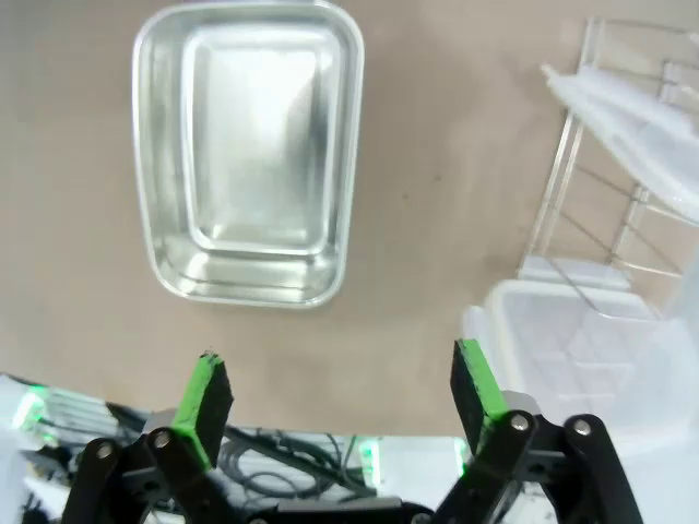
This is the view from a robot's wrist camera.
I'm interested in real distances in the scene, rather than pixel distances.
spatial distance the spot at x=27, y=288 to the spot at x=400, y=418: 42.3 cm
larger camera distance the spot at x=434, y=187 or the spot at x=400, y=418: The spot at x=400, y=418
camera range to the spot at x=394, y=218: 29.1 cm
